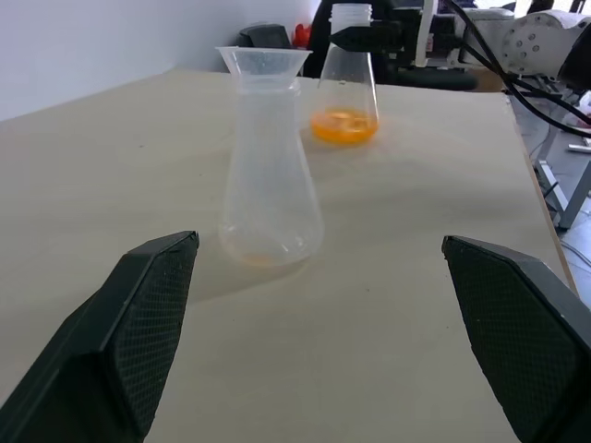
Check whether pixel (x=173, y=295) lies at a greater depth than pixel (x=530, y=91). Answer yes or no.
no

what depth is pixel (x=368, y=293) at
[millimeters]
approximately 257 mm

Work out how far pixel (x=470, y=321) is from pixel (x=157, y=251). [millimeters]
approximately 75 mm

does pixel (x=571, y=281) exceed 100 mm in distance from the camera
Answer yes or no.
yes

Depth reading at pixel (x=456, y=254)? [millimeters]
approximately 97 mm

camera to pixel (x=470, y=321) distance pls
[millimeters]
approximately 88 mm

